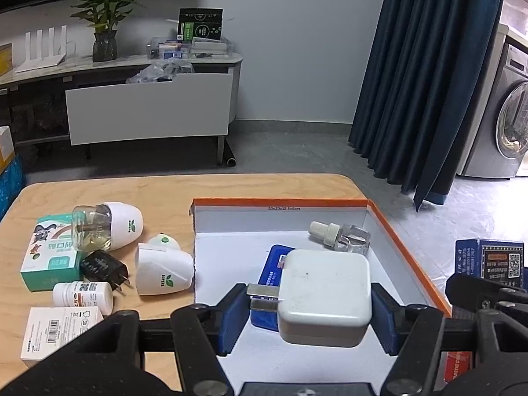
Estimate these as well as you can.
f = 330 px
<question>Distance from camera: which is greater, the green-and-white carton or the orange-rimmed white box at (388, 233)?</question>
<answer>the orange-rimmed white box</answer>
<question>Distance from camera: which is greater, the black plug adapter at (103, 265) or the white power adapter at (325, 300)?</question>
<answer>the black plug adapter</answer>
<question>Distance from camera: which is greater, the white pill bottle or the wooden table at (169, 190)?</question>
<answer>the wooden table</answer>
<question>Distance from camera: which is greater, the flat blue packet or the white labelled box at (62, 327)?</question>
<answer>the flat blue packet</answer>
